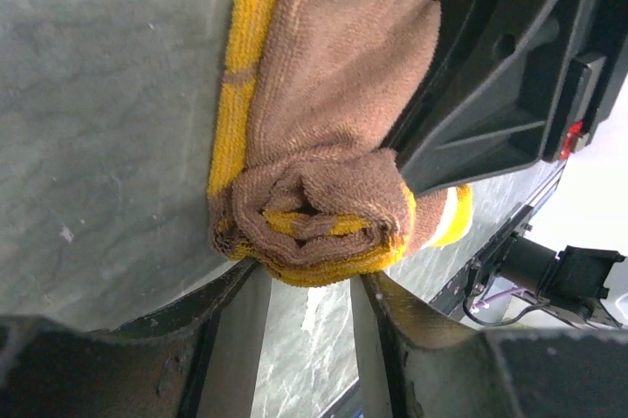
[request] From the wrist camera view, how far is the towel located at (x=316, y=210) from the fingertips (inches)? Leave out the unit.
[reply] 1.2
